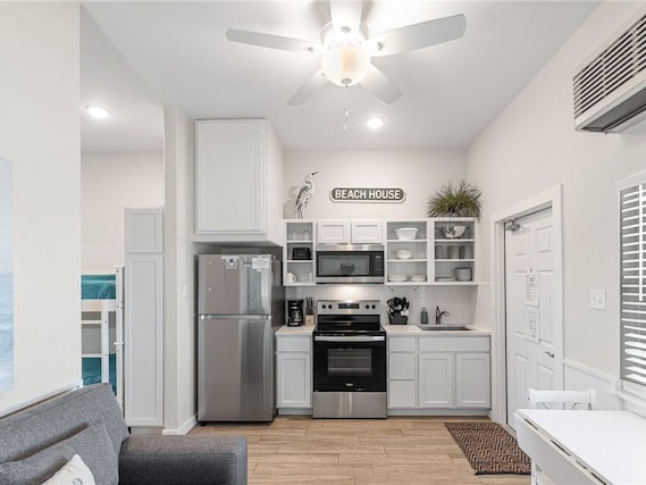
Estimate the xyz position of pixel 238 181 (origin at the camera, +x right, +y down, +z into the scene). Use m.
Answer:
(-0.79, -0.58, 3.92)

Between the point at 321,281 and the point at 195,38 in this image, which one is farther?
the point at 321,281

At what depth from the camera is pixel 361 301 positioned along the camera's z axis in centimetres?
463

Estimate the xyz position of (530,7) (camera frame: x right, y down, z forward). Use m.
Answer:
(1.14, -1.29, 2.21)

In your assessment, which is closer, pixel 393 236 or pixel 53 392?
pixel 53 392

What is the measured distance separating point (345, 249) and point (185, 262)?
165 cm

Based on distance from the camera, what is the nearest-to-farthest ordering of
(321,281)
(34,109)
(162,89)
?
1. (34,109)
2. (162,89)
3. (321,281)

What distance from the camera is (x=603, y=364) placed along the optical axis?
2.17m

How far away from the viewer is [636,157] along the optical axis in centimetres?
191

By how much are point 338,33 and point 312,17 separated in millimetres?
212

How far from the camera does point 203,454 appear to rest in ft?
6.66

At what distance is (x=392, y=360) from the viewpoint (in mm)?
4156

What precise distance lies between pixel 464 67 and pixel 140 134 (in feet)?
11.0

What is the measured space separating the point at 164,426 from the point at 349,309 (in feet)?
6.89

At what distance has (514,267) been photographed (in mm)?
3613

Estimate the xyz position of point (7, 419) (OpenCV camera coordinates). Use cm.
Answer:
(-119, 67, 161)

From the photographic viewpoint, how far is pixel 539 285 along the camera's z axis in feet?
10.1

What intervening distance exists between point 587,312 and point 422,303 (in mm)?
2496

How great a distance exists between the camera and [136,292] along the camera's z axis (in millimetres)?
3726

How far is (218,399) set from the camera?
3971 mm

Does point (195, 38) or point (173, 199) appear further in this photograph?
point (173, 199)

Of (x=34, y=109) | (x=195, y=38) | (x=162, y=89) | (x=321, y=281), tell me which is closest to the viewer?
(x=34, y=109)

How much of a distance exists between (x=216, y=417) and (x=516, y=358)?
2841 millimetres
